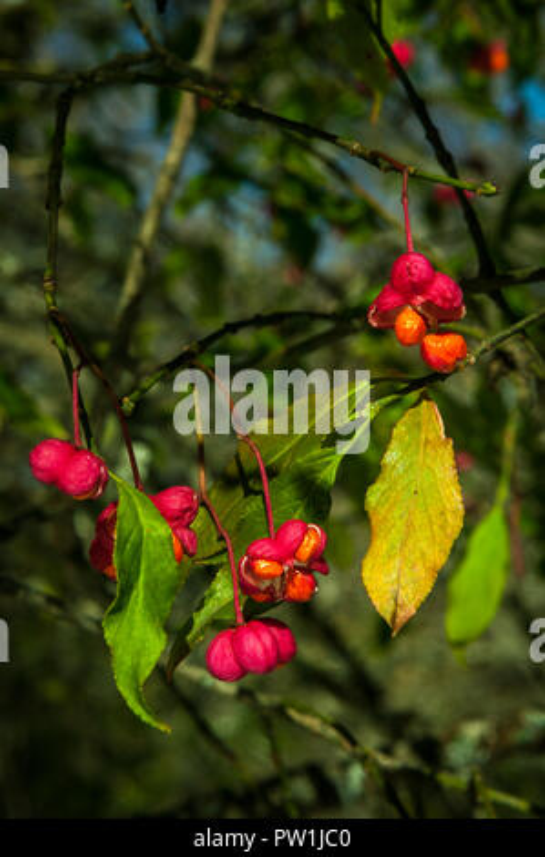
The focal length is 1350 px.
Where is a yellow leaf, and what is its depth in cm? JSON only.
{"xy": [411, 515], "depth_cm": 24.5}
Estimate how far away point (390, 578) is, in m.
0.243
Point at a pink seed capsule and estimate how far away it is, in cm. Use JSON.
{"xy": [256, 648], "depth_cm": 24.7}
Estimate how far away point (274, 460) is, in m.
0.260
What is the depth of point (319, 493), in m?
0.254
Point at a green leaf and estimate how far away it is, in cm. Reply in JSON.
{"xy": [245, 505], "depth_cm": 26.1}
